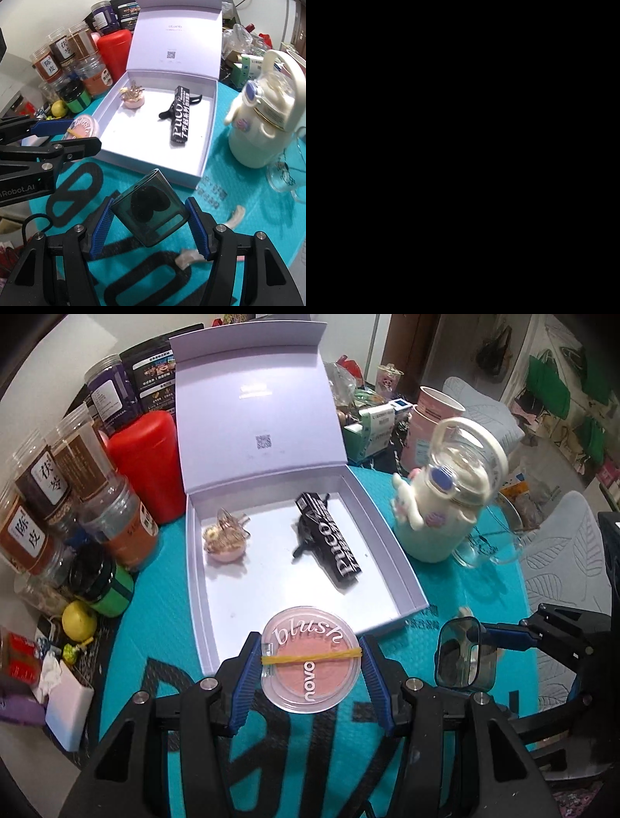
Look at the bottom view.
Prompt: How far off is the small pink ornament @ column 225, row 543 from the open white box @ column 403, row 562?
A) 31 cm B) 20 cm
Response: B

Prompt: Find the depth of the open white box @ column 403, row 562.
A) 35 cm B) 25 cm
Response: B

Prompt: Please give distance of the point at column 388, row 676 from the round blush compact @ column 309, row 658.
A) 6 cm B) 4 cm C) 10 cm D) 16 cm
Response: B

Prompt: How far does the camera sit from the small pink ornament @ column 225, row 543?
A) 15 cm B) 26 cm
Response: B

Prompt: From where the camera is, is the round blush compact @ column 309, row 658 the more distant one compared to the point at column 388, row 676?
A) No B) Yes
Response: B

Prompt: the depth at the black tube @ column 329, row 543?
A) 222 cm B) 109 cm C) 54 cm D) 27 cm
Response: D

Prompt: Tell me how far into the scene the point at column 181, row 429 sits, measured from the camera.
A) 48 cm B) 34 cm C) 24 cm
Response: C

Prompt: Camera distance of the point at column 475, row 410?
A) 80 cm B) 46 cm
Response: B

